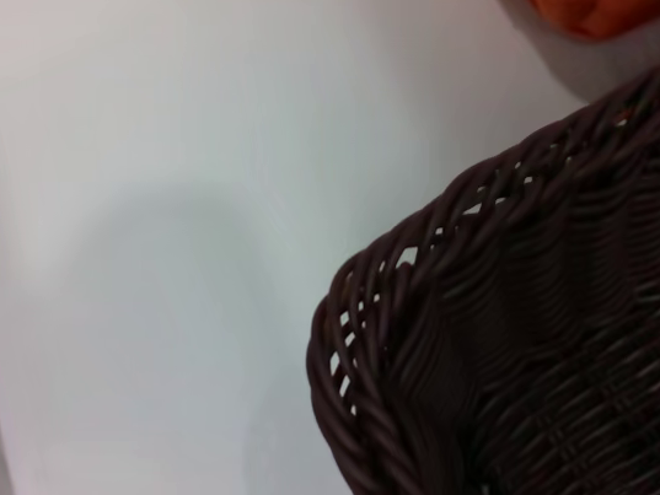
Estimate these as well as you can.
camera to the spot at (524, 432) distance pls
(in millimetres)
238 mm from the camera.
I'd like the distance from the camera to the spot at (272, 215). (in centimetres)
Somewhere near 28 cm.
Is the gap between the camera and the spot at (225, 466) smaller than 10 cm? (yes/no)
no
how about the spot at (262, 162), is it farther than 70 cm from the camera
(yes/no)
no
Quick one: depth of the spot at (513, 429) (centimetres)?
I'd say 24 cm.
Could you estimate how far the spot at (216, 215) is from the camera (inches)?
I'd say 11 in.
